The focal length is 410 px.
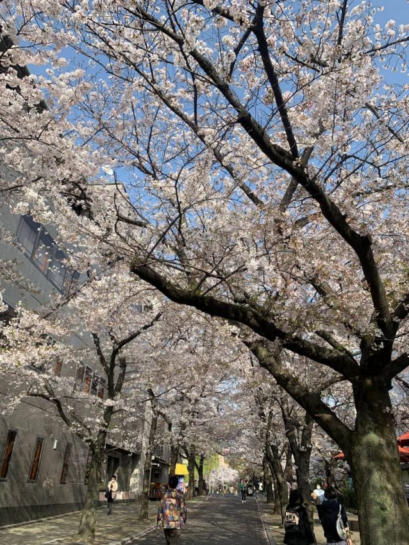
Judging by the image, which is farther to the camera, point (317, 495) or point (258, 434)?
point (258, 434)

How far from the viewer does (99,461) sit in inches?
484

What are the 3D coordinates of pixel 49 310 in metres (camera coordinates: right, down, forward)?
(-4.56, 1.12, 12.02)

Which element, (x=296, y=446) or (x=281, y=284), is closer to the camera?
(x=281, y=284)

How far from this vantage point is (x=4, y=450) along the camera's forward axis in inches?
521

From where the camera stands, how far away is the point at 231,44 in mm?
6004

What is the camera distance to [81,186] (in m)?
7.70

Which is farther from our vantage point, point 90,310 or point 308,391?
point 90,310

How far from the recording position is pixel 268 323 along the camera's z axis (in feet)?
22.8

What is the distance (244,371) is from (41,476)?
30.6 feet

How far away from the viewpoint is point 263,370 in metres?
14.1

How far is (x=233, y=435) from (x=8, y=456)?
2241 centimetres

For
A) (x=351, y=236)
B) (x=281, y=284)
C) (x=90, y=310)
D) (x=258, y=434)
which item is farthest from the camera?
(x=258, y=434)

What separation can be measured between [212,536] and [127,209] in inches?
490

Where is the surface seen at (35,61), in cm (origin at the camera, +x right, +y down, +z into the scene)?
(-255, -318, 616)

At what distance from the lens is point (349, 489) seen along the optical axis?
2594 centimetres

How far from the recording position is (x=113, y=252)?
727cm

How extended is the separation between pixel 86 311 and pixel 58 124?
7292mm

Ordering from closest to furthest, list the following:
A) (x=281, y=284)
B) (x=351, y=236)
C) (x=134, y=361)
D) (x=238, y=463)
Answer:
(x=351, y=236) → (x=281, y=284) → (x=134, y=361) → (x=238, y=463)

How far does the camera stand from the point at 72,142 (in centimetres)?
707

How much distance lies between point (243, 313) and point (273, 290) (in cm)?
159

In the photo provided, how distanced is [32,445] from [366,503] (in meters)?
13.2

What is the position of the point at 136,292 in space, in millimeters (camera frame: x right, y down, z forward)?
(-1400, 418, 8453)
